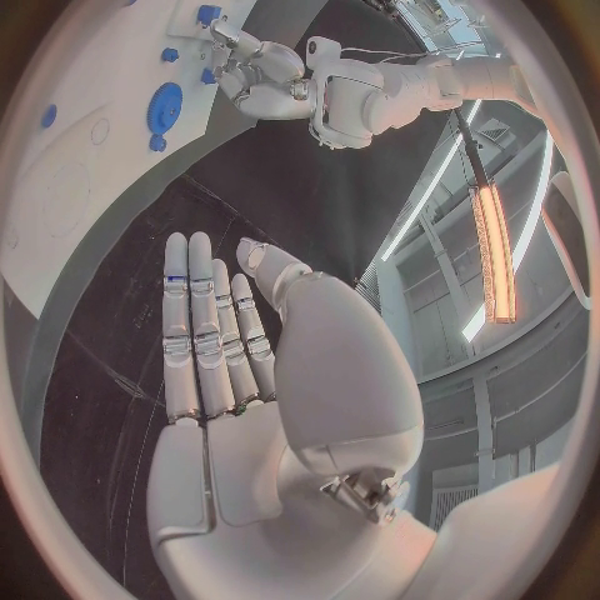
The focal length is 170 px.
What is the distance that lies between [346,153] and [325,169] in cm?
16.1

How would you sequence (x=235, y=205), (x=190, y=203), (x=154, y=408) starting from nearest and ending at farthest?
(x=154, y=408) → (x=190, y=203) → (x=235, y=205)

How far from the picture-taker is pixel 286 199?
37.55 inches

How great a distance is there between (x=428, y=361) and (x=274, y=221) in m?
2.416

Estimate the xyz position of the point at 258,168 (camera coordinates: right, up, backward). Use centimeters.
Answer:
(-20.3, 59.1, -82.3)

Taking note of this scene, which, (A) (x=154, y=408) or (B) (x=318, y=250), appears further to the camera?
(B) (x=318, y=250)

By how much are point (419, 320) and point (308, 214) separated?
2311 mm

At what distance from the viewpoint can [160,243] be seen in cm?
60.2

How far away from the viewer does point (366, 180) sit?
0.958 meters

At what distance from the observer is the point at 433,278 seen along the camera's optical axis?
82.39 inches

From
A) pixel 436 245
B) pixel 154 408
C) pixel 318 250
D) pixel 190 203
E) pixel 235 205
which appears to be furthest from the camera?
pixel 436 245

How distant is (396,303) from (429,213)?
1.527m

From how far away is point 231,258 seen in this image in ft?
2.610

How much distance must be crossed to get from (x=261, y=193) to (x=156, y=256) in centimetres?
62.7

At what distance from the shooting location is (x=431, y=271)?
6.879 feet

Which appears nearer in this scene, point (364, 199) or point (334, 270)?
point (364, 199)

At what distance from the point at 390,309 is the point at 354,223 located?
1170 millimetres

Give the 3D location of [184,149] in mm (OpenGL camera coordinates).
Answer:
(-214, 235, -236)

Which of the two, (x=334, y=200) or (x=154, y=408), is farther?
(x=334, y=200)

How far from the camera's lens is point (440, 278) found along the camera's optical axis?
2014mm

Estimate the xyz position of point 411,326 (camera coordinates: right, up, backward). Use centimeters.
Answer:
(179.0, -33.2, -219.2)

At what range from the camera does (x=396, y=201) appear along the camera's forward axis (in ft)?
3.493

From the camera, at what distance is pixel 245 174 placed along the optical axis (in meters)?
0.824
